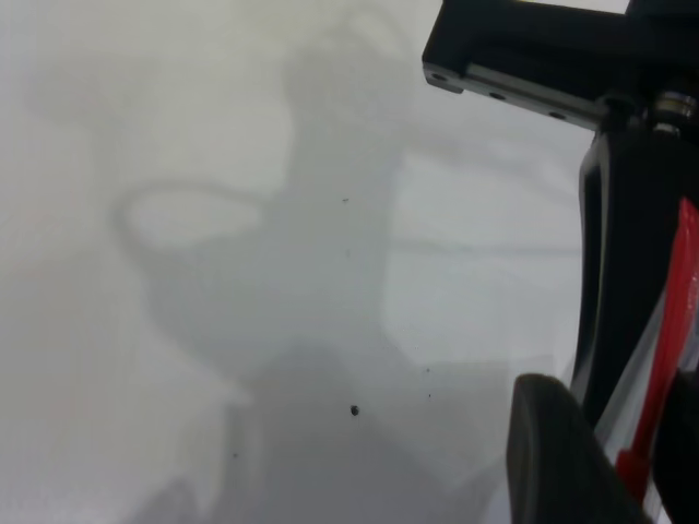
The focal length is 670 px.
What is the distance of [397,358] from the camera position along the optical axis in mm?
339

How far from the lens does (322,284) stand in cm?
33.5

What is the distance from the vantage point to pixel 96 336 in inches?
10.85

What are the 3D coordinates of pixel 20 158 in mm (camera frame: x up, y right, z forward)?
(48, -144, 288)

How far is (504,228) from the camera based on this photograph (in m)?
0.407

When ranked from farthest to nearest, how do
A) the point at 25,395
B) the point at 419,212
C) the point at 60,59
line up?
the point at 419,212
the point at 60,59
the point at 25,395

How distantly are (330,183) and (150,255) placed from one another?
0.349 ft

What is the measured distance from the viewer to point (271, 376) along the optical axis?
305 millimetres

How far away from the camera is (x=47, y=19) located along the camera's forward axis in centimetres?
31.8

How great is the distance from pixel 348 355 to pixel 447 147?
0.154 m

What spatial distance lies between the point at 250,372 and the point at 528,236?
0.662ft

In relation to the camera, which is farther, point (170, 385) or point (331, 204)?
point (331, 204)

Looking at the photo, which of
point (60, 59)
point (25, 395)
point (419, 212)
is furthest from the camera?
point (419, 212)

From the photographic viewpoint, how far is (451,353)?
357 mm

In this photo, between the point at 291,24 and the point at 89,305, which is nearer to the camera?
the point at 89,305

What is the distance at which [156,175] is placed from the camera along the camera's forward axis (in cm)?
31.5

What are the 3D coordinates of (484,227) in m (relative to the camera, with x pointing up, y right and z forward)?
(0.025, 0.076, 0.400)

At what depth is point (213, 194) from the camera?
12.79 inches

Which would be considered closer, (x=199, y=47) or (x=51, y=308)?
(x=51, y=308)

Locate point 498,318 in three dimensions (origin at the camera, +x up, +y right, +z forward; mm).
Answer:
(-27, 80, 380)

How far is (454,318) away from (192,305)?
14.4 centimetres

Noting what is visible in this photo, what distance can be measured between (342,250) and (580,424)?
0.250 meters

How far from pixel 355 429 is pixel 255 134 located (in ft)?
0.520
